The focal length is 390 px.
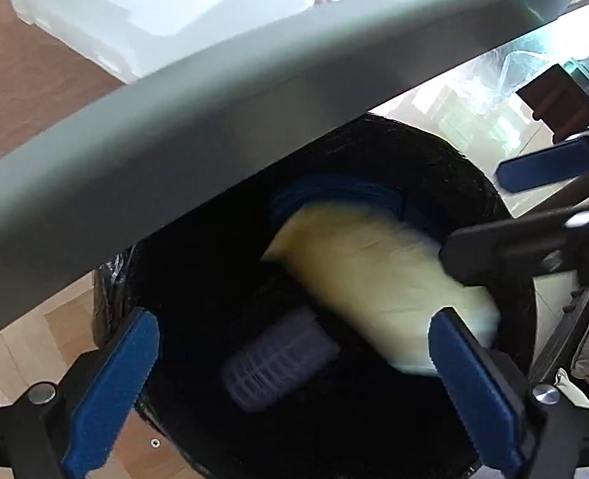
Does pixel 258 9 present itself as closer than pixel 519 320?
Yes

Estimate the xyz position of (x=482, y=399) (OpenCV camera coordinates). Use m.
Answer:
(0.045, 0.039, 0.079)

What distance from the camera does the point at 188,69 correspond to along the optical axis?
0.187 ft

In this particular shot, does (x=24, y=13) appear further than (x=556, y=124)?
No

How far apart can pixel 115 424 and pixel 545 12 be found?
0.706 feet

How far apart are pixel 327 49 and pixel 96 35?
0.159 ft

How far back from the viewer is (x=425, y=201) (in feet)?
0.830

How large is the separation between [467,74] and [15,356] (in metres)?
0.656

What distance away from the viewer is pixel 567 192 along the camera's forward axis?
0.163m

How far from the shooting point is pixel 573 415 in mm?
64

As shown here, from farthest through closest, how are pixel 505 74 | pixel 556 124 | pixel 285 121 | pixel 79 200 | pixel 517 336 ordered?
pixel 556 124 → pixel 505 74 → pixel 517 336 → pixel 285 121 → pixel 79 200

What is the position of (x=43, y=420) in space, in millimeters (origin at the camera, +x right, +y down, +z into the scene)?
(-52, 39, 63)

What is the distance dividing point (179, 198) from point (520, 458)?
8.9 cm

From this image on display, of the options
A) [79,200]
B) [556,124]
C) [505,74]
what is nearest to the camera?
[79,200]

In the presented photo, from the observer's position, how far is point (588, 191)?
148mm

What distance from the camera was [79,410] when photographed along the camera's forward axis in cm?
6.9

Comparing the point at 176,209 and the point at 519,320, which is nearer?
the point at 176,209

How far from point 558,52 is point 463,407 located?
0.423 m

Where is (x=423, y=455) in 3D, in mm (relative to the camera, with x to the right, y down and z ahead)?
(71, 121, 184)

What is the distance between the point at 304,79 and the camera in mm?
69

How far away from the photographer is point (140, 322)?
106mm

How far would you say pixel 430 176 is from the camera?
0.781ft
